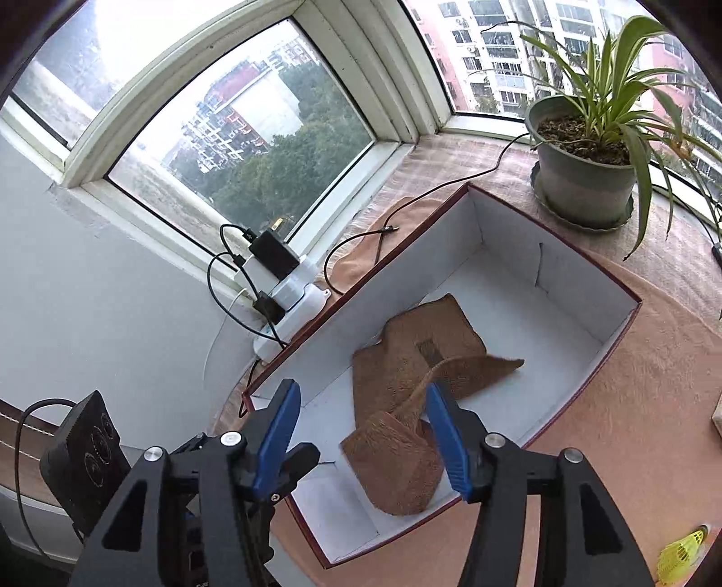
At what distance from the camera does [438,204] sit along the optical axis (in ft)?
1.232

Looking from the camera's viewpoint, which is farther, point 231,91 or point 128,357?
point 231,91

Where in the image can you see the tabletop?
(610, 406)

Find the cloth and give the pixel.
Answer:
[420, 397]

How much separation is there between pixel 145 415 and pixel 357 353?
337 mm

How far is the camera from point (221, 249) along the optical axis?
14.24 inches

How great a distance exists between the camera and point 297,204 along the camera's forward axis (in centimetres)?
44.7

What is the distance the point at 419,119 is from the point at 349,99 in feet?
0.434

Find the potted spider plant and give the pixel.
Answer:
(587, 153)

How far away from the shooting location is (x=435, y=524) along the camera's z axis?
0.640 feet

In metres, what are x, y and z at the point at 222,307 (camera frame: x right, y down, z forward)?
(-0.173, 0.016, 0.319)

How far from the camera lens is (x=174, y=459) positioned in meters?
0.061

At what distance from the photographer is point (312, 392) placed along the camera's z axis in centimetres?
31.6

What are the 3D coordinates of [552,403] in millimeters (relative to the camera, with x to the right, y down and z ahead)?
(181, 99, 202)

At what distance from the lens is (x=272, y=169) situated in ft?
1.282

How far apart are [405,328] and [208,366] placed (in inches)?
11.24

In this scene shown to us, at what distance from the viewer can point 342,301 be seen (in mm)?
248

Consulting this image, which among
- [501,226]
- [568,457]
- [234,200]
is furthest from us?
[234,200]

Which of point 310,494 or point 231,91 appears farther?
point 231,91

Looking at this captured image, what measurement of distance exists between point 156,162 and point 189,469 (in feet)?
1.219
